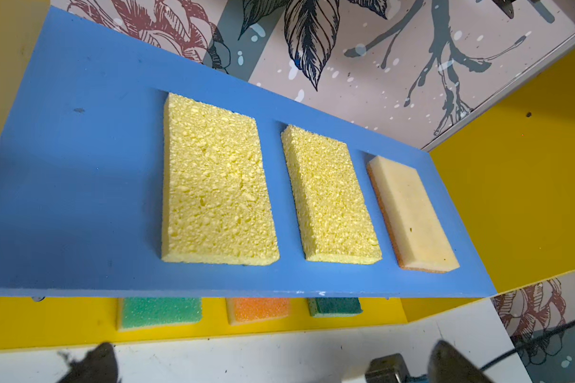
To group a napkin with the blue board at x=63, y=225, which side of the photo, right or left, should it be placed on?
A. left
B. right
A. left
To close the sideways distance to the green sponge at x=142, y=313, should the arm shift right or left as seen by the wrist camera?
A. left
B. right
A. left
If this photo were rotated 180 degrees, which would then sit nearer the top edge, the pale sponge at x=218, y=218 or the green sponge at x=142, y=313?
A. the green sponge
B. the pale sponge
A. the green sponge
